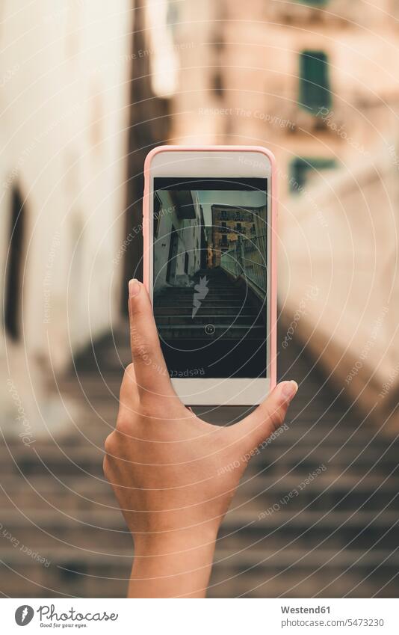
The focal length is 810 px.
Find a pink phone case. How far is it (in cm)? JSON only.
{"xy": [273, 229], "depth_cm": 42.8}
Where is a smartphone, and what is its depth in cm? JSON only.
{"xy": [212, 269], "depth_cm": 42.8}
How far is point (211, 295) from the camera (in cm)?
43.0
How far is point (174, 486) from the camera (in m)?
0.41
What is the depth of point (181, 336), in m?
0.43
